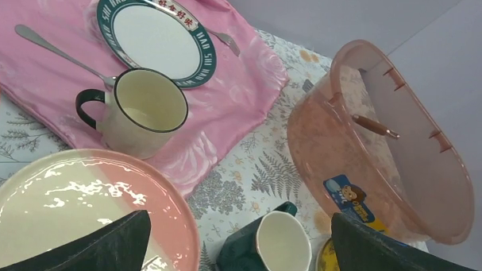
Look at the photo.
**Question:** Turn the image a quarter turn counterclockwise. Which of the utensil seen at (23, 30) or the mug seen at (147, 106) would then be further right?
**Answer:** the mug

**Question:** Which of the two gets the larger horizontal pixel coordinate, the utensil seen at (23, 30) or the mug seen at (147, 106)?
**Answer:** the mug

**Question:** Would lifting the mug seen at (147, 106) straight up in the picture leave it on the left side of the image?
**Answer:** yes

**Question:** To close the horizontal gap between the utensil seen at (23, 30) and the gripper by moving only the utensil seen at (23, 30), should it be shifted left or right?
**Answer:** right

